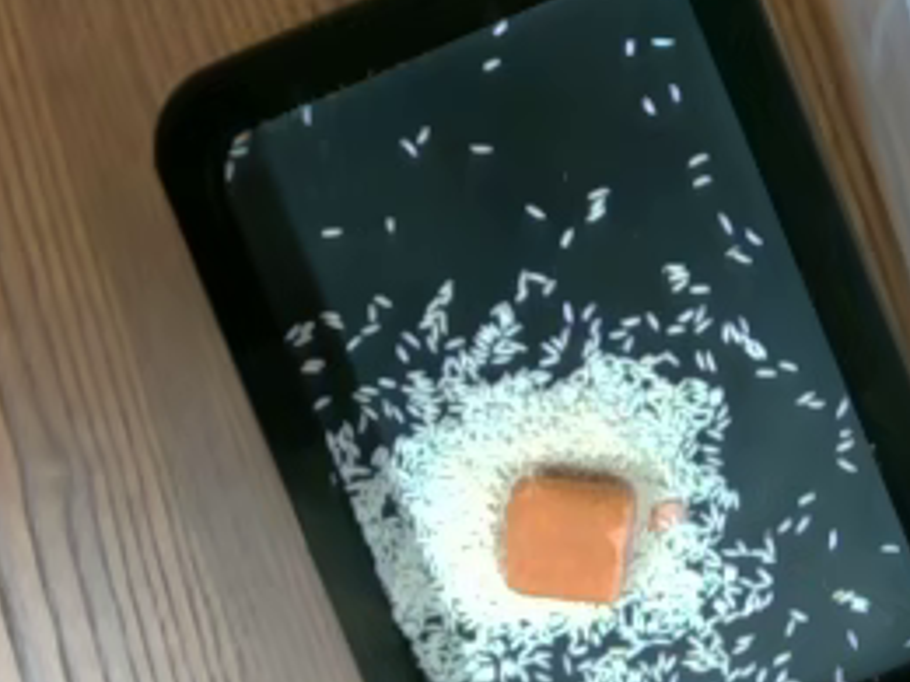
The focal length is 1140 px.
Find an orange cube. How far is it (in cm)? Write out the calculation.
Position in the image: (568, 519)
Edge pixels: (504, 530), (629, 543)
Size in pixels = sqrt((629 - 504)^2 + (543 - 530)^2) = 126 px
Actual size ≈ 3.9 cm
Distance from the camera = focal length * actual size / size in pixels = 1140 * 3.9 / 126 = 35.3 cm
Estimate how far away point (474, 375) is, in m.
0.380
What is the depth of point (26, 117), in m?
0.392
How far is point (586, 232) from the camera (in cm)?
37.6
